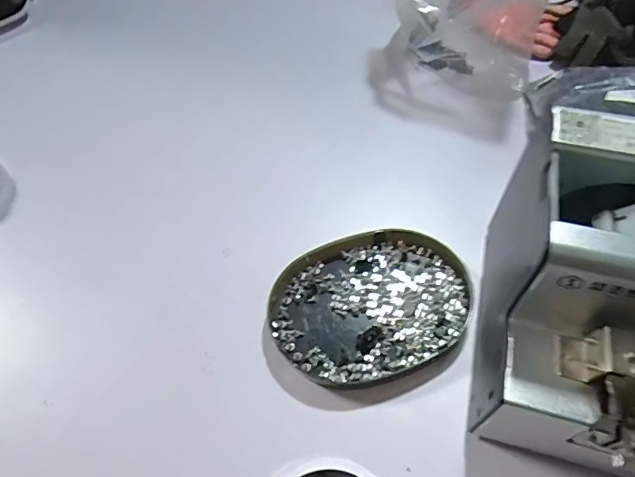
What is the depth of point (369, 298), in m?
0.359
